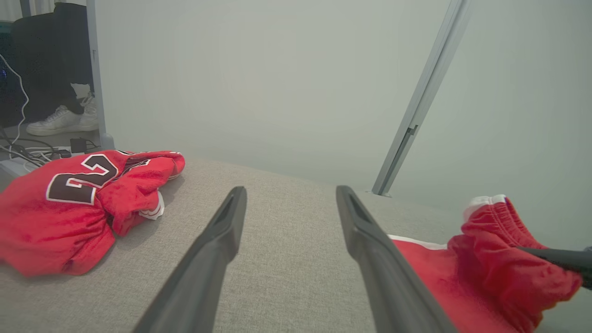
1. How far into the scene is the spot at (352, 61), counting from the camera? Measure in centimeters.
The distance between the lens and the spot at (352, 61) is 65.3 centimetres.
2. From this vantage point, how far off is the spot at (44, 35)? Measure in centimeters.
From the viewpoint of this photo, the spot at (44, 35) is 85.2 centimetres away.
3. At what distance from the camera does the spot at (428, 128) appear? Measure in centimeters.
As far as I can tell, the spot at (428, 128) is 73.8 centimetres from the camera.
